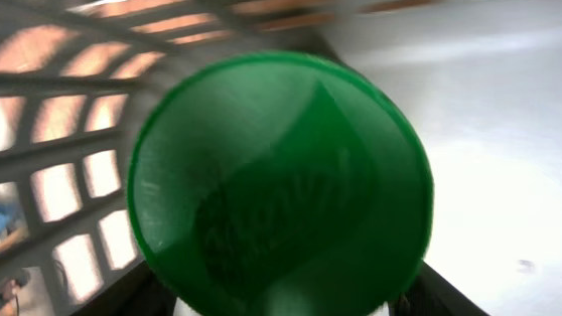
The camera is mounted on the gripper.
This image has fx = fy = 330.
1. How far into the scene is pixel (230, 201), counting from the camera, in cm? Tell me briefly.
From the lens, pixel (230, 201) is about 6.6 centimeters away.
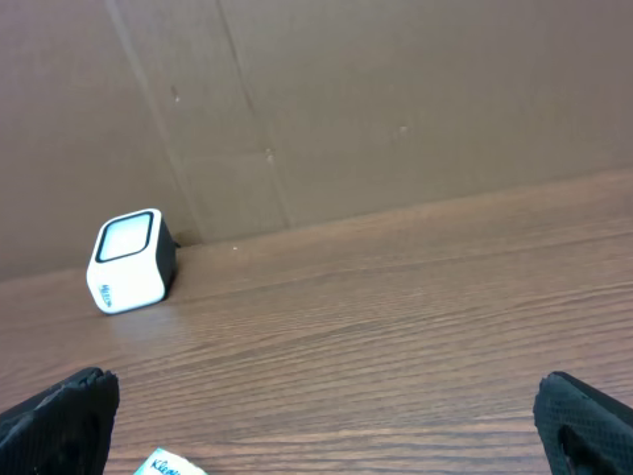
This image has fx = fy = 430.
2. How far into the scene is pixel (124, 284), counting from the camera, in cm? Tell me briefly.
From the lens, pixel (124, 284) is about 54.0 centimeters away.
